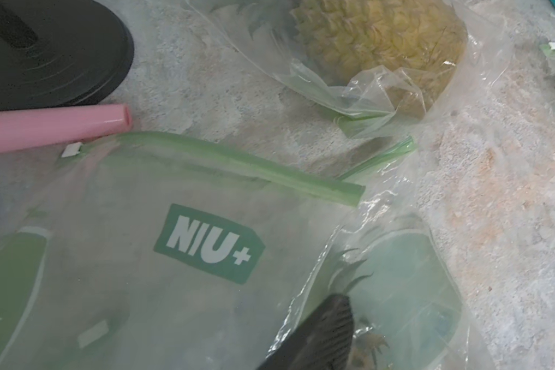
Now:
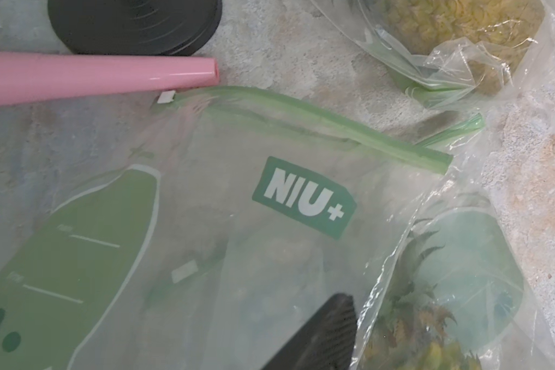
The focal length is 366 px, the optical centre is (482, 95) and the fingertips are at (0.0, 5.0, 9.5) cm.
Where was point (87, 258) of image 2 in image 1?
out of view
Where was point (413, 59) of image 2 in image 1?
[331, 91]
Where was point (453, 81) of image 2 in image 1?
[374, 109]
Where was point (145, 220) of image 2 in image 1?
[29, 288]
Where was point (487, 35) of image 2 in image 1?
[406, 61]
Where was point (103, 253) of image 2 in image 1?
out of view
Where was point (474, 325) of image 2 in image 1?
[409, 350]
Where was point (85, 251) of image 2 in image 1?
out of view
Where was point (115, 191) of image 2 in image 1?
[2, 258]
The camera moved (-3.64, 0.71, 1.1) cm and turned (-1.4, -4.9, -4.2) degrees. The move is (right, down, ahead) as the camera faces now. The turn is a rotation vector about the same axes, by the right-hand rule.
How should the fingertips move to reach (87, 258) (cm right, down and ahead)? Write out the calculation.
In image 1: out of view, so can't triangulate
Depth by eye ≈ 19.0 cm
Right of the camera ≈ -20.6 cm
Down from the camera ≈ 7.9 cm
From the fingertips = (right, down, depth) − fingertips = (-20.6, 7.9, 19.0) − (0.0, 5.0, 9.5) = (-20.6, 2.9, 9.5) cm
Between the fingers? no
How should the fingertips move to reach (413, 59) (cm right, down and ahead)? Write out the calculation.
In image 1: (331, 91)
Lens distortion: small
With the camera's turn undone = (331, 91) rotated by (1.4, 4.9, 4.2) degrees = (367, 73)
Shift in x = 367 − 413 = -46 px
Pixels from centre = 367 − 482 = -115 px
Depth = (focal length × move right − pixels from centre × move ahead) ÷ shift = (366 × (-3.64) − (-115) × 1.1) ÷ (-46) = (-1332.24 − (-126.5)) ÷ (-46) = -1205.74 ÷ (-46) = 26.2 cm
Right of the camera ≈ -4.9 cm
Down from the camera ≈ -2.4 cm
From the fingertips = (right, down, depth) − fingertips = (-4.9, -2.4, 26.2) − (0.0, 5.0, 9.5) = (-4.9, -7.4, 16.7) cm
Between the fingers? no
